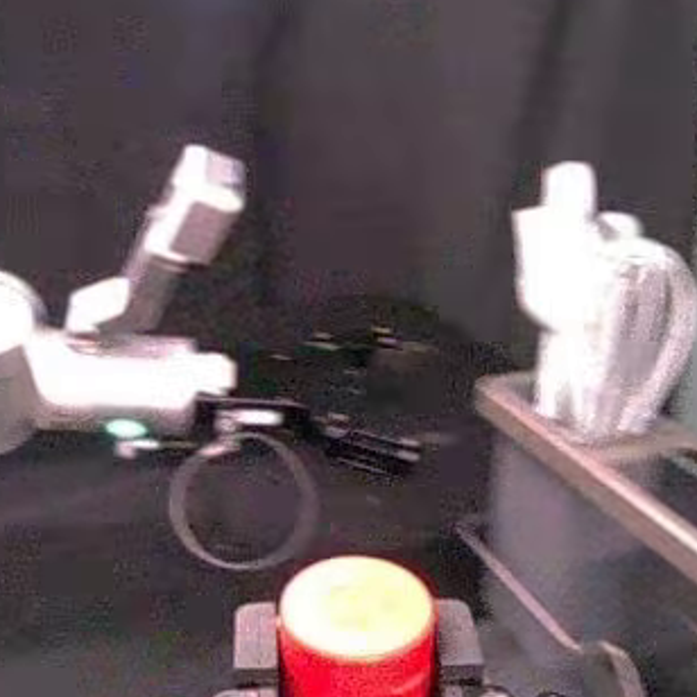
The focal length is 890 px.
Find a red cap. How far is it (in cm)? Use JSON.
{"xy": [356, 616], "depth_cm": 15.3}
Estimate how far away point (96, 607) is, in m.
0.501
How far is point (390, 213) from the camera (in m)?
0.963
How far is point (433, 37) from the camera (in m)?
0.893
